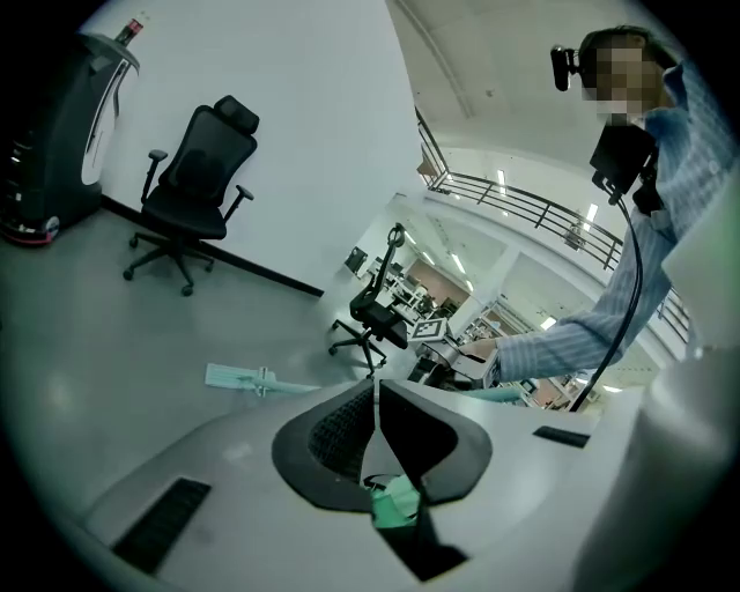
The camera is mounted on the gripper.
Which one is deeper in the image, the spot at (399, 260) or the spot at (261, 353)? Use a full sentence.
Of the two, the spot at (261, 353) and the spot at (399, 260), the farther is the spot at (399, 260).
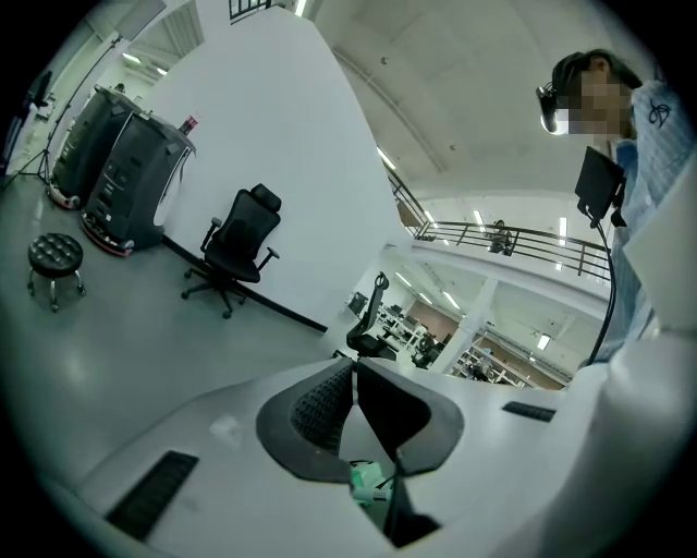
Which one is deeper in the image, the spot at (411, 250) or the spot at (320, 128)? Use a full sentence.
Of the two, the spot at (320, 128) and the spot at (411, 250), the farther is the spot at (411, 250).
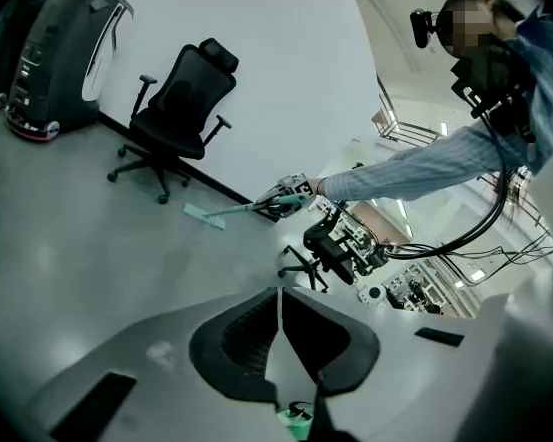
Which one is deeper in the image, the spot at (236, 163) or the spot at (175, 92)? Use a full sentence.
Of the two, the spot at (175, 92) and the spot at (236, 163), the farther is the spot at (236, 163).
